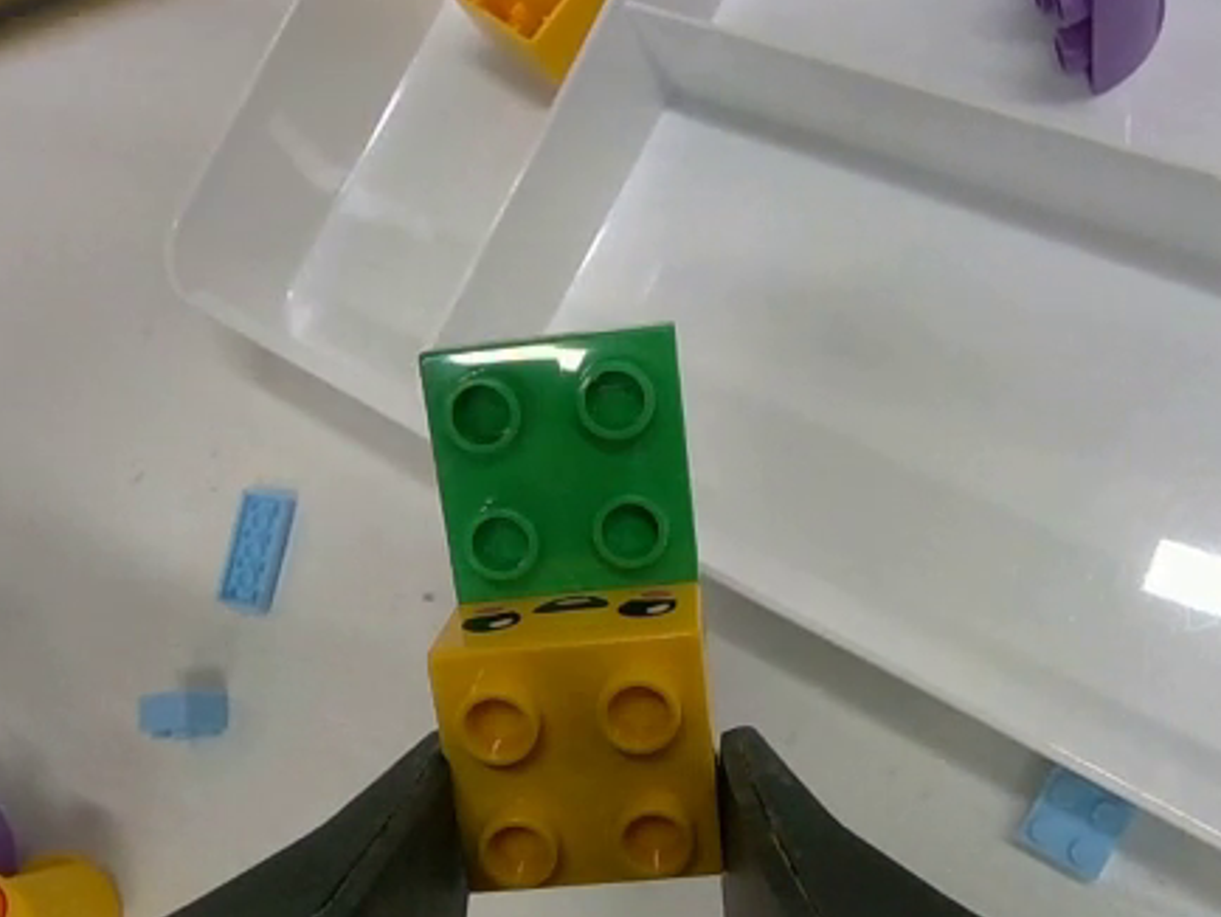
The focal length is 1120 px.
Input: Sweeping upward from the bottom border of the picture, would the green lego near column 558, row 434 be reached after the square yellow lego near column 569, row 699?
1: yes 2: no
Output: 1: yes
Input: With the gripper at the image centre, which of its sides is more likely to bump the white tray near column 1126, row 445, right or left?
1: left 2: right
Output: 2: right
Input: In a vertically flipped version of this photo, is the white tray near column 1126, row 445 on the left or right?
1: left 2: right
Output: 2: right
